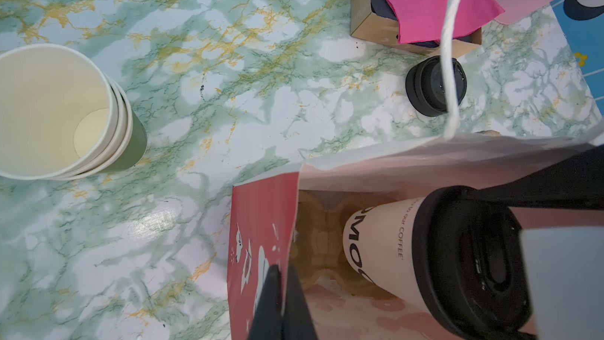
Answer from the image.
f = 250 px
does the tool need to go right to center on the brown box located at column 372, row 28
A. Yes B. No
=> A. Yes
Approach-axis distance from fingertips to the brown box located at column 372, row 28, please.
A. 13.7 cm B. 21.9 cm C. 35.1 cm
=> C. 35.1 cm
